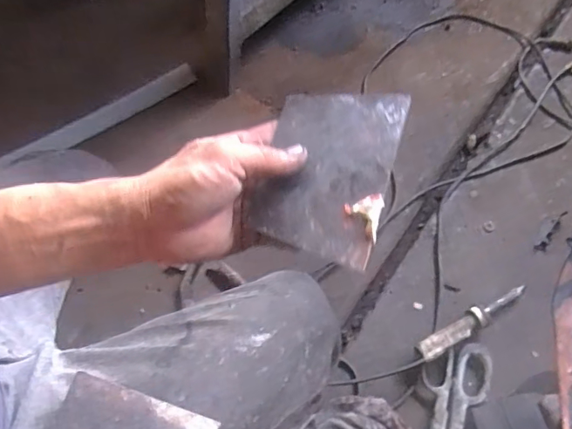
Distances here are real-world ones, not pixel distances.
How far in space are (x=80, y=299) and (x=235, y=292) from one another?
30.1 cm

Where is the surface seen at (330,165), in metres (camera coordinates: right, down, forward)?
(0.030, -0.033, 0.329)

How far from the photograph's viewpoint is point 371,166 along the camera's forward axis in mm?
319

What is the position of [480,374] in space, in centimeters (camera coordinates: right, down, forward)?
(25.6, 21.1, 63.0)

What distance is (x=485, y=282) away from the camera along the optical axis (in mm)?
687

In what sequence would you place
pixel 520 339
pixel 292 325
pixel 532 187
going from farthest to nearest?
pixel 532 187, pixel 520 339, pixel 292 325

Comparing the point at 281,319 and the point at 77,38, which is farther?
the point at 77,38

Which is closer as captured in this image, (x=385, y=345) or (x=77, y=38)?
(x=385, y=345)

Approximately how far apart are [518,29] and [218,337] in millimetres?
800

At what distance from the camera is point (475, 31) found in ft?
2.90

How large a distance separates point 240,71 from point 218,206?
55.2 centimetres

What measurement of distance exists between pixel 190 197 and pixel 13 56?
721 mm

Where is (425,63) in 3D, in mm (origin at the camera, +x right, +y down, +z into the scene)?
(250, -270, 859)

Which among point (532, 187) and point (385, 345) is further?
point (532, 187)

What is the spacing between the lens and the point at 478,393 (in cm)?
62.1

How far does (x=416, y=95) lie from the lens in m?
0.83

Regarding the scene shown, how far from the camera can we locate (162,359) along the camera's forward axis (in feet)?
1.41

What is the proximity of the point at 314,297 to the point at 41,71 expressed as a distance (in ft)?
2.13

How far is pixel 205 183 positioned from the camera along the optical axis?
0.30 meters

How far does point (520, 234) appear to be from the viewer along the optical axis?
0.71m

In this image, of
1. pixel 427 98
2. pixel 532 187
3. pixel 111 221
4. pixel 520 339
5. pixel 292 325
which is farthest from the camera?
pixel 427 98

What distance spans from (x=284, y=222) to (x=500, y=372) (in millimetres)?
465

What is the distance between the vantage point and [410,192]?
29.20 inches
